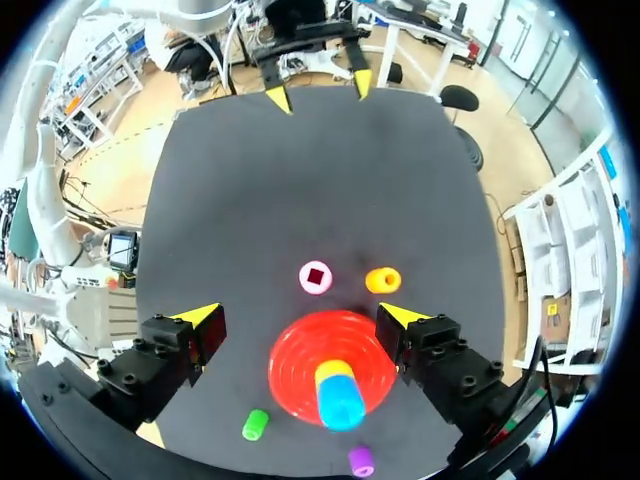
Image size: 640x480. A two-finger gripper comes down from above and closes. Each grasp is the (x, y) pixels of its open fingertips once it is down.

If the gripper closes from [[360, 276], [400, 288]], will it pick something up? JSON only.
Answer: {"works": true}

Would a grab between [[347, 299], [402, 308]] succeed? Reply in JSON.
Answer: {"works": false, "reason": "misses"}

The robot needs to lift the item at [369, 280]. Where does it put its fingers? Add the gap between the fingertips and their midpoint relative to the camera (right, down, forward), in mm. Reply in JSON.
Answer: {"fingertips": [[375, 263], [384, 301]], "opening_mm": 51, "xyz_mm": [92, 62, 253]}

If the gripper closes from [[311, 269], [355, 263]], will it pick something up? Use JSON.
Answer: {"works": false, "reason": "finger_hits_object"}

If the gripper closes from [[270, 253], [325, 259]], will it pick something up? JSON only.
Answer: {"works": false, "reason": "slips"}

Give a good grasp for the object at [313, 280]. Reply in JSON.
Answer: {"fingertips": [[293, 282], [338, 276]]}

